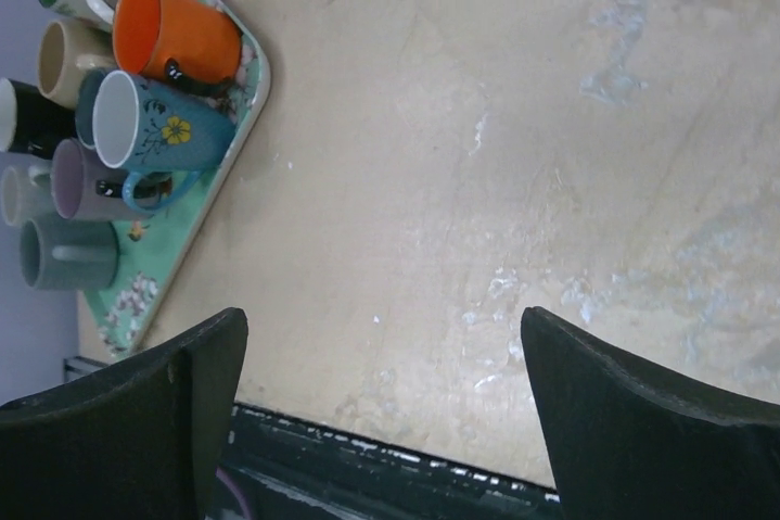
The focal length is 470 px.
> By how much, and which way, is the orange mug near <177, 38> off to the side of the gripper (cm)? Format: JSON Use signs: + is right.
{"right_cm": -18.0}
> how far to the yellow flower near <177, 130> from the fingertips
Use cm. Format: JSON
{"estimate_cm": 34.1}
> Determine the axial distance between the fingertips and the orange mug near <177, 38>. Use cm. Format: JSON
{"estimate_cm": 32.3}
